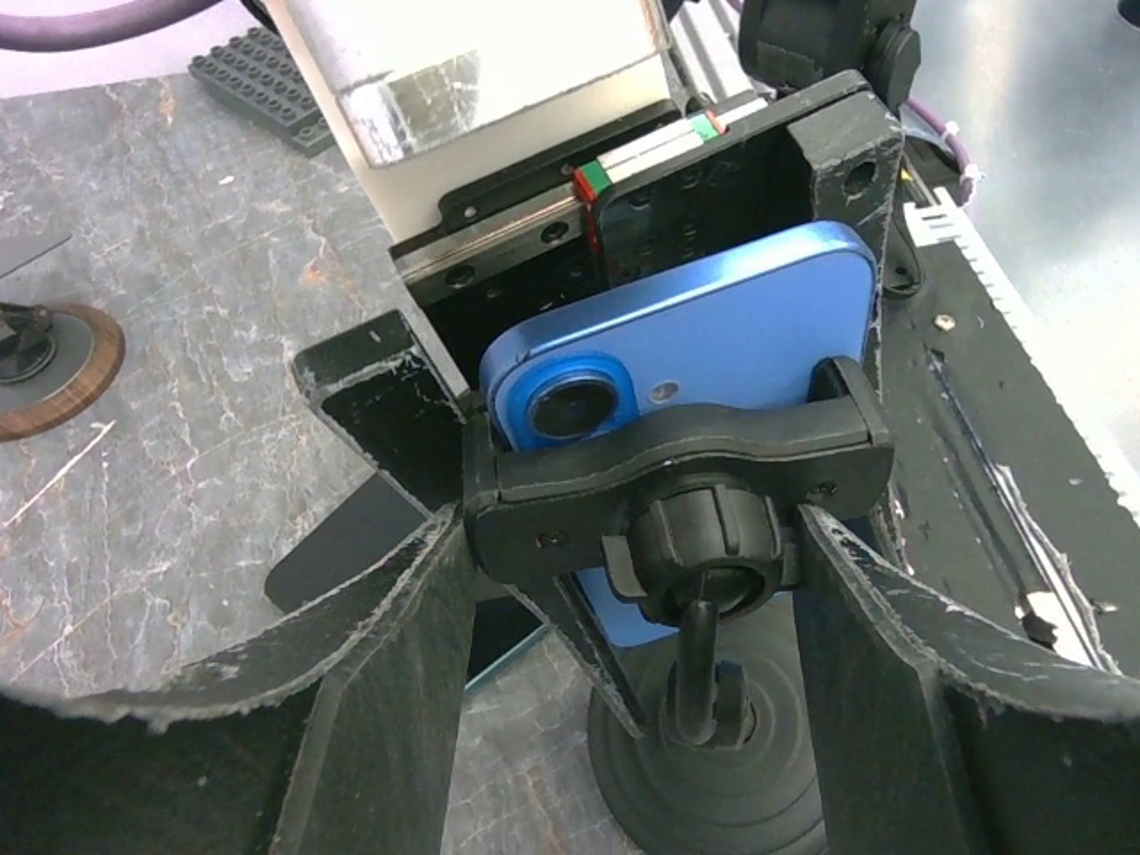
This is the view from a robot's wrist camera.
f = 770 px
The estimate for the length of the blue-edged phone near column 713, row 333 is seven centimetres.
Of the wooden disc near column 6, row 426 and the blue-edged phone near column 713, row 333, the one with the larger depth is the wooden disc.
